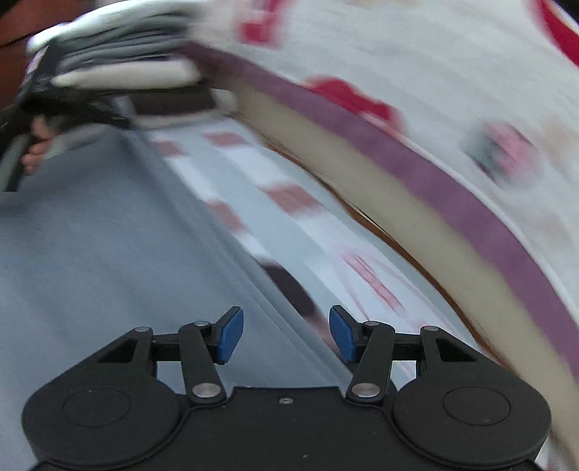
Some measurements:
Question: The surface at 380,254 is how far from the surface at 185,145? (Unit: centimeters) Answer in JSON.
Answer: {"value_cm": 36.8}

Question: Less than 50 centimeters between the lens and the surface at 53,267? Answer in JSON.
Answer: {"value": true}

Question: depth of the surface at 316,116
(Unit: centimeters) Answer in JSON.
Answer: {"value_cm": 41.0}

